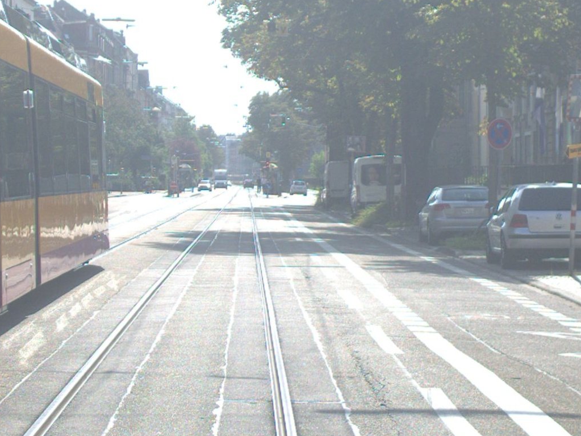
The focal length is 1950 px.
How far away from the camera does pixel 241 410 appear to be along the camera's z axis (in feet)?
40.8

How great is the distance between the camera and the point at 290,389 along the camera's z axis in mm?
13729

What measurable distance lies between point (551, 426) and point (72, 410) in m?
2.99

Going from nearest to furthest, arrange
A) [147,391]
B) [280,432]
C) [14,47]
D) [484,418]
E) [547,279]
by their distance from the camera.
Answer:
[280,432], [484,418], [147,391], [14,47], [547,279]

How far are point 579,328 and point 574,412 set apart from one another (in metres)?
8.14

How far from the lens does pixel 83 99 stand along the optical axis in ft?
81.1

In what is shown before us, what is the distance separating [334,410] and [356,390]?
1270 mm

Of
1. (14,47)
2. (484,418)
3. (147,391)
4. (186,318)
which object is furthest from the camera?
(186,318)

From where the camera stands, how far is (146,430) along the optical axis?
11466 millimetres

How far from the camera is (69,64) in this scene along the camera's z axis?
74.7ft

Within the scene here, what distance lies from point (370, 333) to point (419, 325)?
1221 millimetres

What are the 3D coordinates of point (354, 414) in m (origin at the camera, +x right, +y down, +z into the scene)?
(0.40, 1.22, 12.25)

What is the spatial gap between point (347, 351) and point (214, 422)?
16.7 feet

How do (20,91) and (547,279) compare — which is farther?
(547,279)

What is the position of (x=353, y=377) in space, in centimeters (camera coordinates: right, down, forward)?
(47, 118, 1466)

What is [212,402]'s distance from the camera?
12787mm

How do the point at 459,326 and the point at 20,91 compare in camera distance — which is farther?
the point at 459,326

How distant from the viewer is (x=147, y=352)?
16.4 meters

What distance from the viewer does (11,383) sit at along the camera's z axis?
13715 millimetres

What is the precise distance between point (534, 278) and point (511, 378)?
15741 millimetres

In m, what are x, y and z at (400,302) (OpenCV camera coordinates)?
(1.33, 1.02, 23.72)

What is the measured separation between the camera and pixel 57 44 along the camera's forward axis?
71.5 ft

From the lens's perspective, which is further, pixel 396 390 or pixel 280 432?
pixel 396 390
